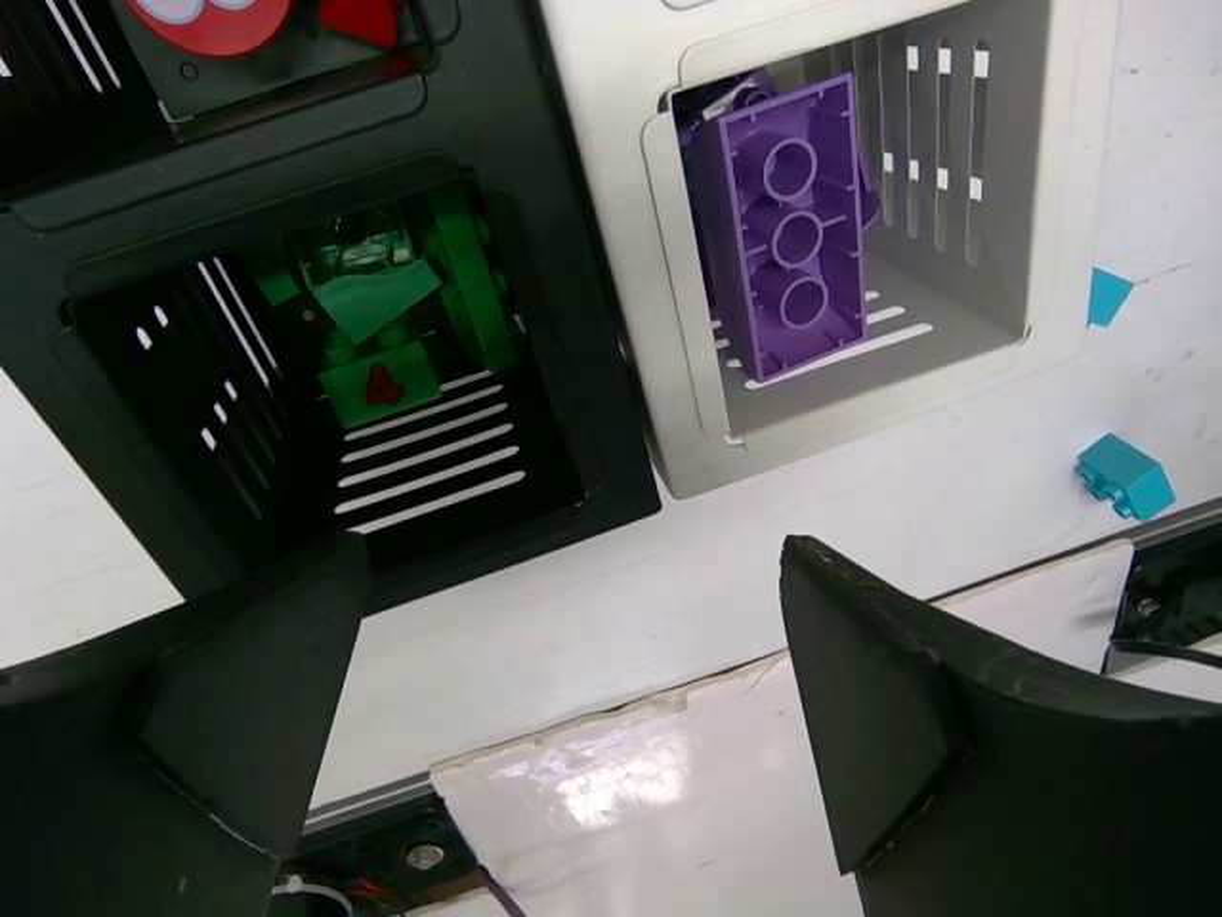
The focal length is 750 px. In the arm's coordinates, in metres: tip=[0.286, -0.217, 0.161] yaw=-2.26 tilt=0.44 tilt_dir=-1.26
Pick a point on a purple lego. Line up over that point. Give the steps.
Purple lego: at (778, 190)
Spot straight below the gripper: (529, 435)
Error right in the picture ~ 0.057 m
Error up in the picture ~ 0.060 m
Picture right, in the arm's axes = (cos(yaw), sin(yaw)) = (cos(-2.26), sin(-2.26)) = (-0.636, -0.772)
Picture up, in the arm's axes = (-sin(yaw), cos(yaw)) = (0.772, -0.636)
Move = error right * picture right + error up * picture up = 0.057 * (-0.636, -0.772) + 0.060 * (0.772, -0.636) = (0.010, -0.082) m
New position = tip + move = (0.286, -0.217) + (0.010, -0.082) = (0.296, -0.299) m
Distance to move = sqrt(0.010**2 + (-0.082)**2) = 0.083 m
Lined up already (within 0.02 m)? 0.083 >= 0.02, so no
